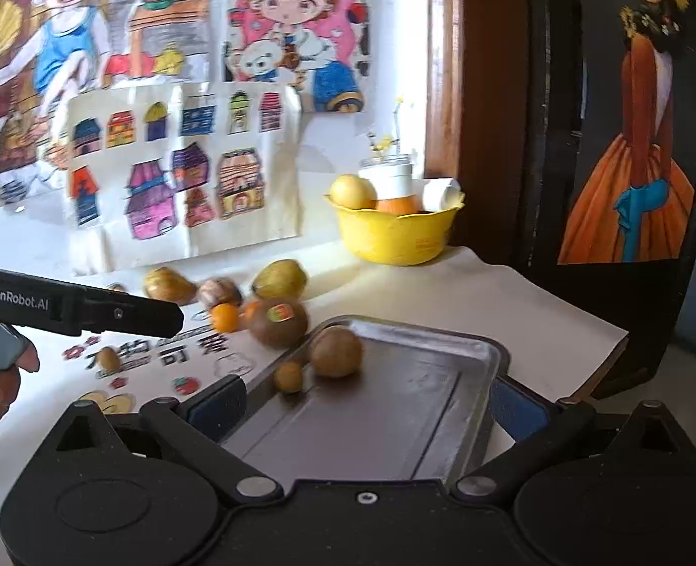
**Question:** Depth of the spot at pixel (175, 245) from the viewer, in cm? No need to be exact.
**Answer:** The spot at pixel (175, 245) sits about 51cm away.

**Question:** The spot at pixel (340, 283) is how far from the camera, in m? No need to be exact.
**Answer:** 0.53m from the camera.

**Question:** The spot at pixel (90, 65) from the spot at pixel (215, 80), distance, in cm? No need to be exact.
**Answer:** The distance is about 19cm.

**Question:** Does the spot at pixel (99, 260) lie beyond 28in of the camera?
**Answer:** no

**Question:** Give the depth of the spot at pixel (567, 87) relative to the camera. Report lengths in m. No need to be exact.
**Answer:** Around 0.62m.

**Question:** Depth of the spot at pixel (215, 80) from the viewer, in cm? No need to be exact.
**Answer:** 46cm from the camera.

